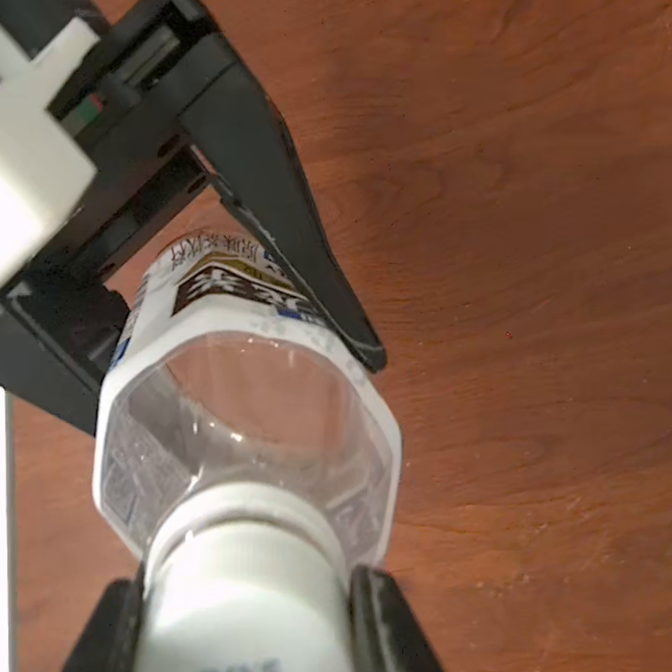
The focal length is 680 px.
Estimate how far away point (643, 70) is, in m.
0.364
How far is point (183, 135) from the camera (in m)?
0.153
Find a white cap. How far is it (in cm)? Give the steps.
Location: (242, 670)
Edges: (139, 644), (348, 644)
Apparent span = 348 - 139 = 209 px
Physical span ~ 2.5 cm
Depth = focal length * physical span / apparent span = 680 * 2.5 / 209 = 8.1 cm
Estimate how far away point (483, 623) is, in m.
0.306
